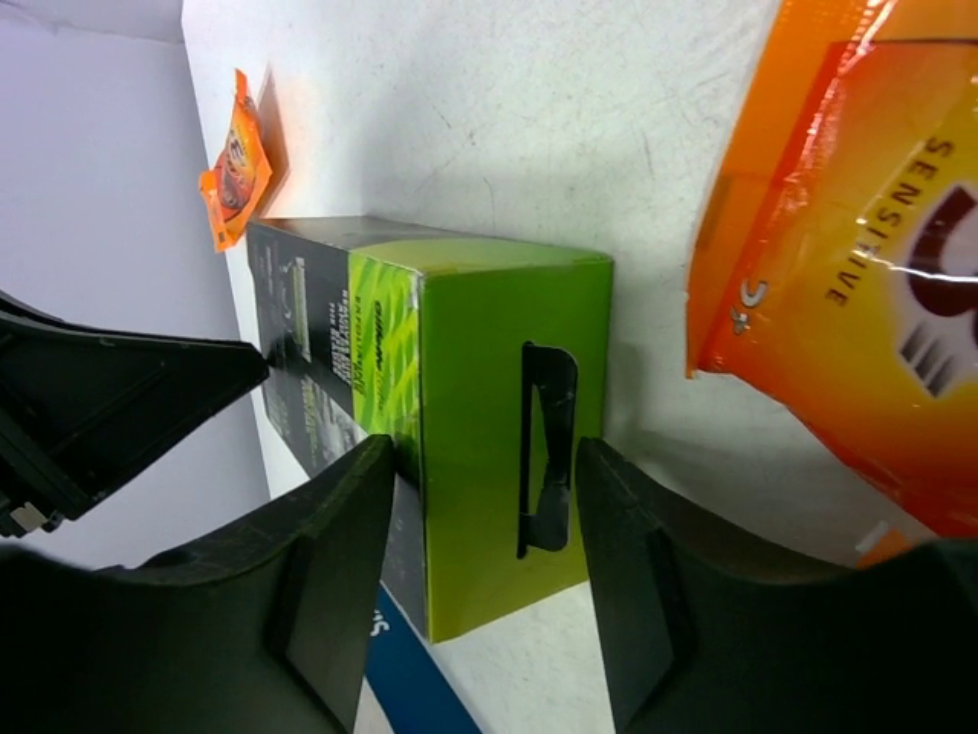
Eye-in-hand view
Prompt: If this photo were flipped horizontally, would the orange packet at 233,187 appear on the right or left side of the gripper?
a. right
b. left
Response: a.

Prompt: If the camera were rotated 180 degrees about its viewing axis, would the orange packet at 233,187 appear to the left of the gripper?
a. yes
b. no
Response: b.

